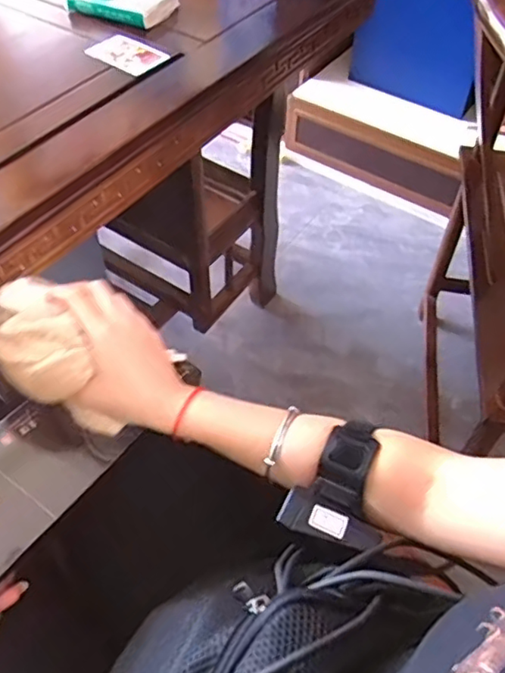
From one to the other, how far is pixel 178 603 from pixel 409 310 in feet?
3.599

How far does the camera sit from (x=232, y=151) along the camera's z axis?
69.32 inches

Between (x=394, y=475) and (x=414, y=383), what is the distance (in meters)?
0.901

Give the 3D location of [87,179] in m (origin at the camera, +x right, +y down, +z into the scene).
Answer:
(-0.167, -0.160, 0.585)

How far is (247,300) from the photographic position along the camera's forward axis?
1375mm

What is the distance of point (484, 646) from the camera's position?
10.02 inches

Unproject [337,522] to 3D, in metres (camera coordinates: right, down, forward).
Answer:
(0.059, 0.126, 0.418)

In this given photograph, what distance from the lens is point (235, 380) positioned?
127.4 cm

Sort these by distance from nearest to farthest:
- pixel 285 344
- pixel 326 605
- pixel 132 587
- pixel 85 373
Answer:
1. pixel 326 605
2. pixel 85 373
3. pixel 132 587
4. pixel 285 344

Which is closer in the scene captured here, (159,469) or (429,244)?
(159,469)

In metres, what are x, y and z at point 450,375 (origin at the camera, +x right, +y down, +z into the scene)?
(0.436, 0.082, 1.296)

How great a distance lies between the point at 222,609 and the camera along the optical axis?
37.7cm

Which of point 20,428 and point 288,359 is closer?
point 20,428

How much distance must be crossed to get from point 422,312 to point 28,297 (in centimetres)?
104.4

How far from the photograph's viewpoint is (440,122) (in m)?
1.477

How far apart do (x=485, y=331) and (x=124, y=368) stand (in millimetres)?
558

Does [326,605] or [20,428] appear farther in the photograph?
[20,428]

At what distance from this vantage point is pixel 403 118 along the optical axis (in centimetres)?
153.7

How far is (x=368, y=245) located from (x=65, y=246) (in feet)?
3.506

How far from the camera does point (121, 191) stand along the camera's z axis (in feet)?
2.067

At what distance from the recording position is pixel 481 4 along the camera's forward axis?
21.32 inches

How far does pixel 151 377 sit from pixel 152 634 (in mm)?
182

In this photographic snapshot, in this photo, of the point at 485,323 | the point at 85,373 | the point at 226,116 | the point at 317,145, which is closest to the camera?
the point at 85,373
